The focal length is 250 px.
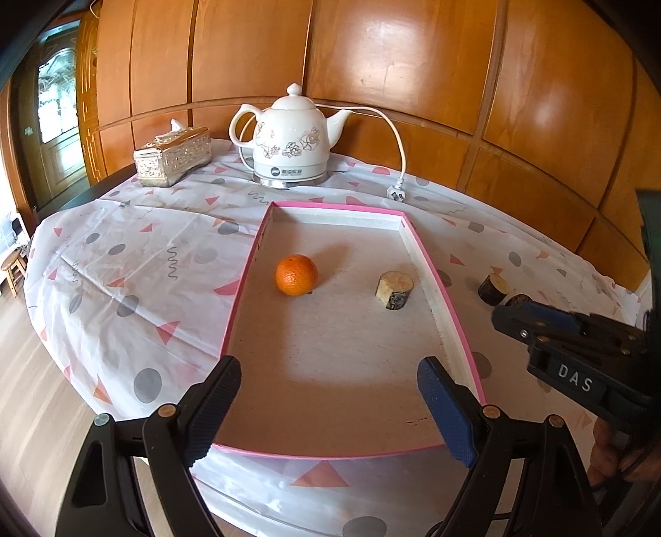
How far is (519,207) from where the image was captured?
1.429 feet

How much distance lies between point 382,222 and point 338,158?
258 mm

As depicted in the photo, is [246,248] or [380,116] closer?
[246,248]

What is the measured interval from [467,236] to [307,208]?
0.870 ft

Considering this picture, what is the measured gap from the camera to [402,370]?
0.637 feet

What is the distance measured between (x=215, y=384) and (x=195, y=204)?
0.381 m

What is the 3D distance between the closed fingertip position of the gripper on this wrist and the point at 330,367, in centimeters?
6.7

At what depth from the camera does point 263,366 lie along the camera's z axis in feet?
0.606

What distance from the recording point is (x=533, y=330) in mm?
109

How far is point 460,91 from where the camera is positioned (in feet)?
1.103

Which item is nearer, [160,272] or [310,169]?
[160,272]

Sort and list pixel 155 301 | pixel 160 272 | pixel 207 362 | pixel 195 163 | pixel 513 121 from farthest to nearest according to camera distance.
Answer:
pixel 195 163, pixel 513 121, pixel 160 272, pixel 155 301, pixel 207 362

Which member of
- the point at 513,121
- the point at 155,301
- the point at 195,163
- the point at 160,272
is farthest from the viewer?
the point at 195,163

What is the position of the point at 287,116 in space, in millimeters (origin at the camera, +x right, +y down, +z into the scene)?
(-70, -292, 358)

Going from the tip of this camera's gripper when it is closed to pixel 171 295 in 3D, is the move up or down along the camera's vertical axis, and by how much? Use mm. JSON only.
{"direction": "up", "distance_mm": 26}

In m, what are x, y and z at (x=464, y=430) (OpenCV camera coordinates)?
(0.044, 0.046, 0.064)

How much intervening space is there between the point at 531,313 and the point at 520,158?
46.8 cm

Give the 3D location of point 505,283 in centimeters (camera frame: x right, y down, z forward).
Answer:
(22.8, -0.5, 27.1)

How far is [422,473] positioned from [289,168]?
457mm

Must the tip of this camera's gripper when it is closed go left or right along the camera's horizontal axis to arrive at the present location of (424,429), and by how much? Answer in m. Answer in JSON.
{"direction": "right", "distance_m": 0.071}

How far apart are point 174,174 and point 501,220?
0.710m

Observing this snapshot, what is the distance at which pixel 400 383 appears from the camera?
185mm

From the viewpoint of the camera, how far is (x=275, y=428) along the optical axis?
151 mm

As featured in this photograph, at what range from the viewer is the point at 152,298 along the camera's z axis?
0.219 metres

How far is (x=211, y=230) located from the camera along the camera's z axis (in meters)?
0.315

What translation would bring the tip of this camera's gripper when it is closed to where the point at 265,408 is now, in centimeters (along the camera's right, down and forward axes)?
(-4.4, 5.0, 3.0)

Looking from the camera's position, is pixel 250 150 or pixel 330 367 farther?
pixel 250 150
